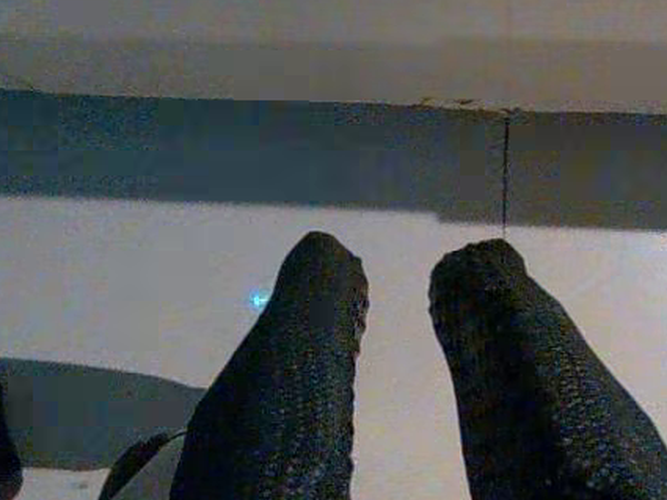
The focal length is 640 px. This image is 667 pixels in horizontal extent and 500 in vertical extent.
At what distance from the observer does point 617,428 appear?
0.06 m

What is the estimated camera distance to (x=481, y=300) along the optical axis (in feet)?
0.27

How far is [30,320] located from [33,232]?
0.08m

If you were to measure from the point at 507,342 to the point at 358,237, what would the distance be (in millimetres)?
513

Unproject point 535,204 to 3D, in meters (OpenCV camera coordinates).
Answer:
(0.192, -0.043, 0.584)

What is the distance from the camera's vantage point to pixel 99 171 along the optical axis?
0.60m

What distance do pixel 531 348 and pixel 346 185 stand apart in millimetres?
522

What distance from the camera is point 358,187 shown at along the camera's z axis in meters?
0.59

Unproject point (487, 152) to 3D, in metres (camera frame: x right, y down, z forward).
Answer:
(0.146, -0.093, 0.584)

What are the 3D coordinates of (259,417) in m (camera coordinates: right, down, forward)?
(-0.007, 0.017, 0.063)

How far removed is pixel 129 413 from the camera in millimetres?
602

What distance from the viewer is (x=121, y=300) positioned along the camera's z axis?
0.60 m

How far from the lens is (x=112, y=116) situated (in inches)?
23.60

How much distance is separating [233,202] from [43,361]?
23.3cm

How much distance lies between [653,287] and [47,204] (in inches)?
22.87

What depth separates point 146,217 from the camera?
59.9cm

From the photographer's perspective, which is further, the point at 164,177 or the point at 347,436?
the point at 164,177

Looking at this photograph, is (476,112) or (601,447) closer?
(601,447)

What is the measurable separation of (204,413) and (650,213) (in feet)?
1.99

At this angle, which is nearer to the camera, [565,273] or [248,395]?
[248,395]

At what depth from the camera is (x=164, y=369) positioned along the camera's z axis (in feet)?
1.97
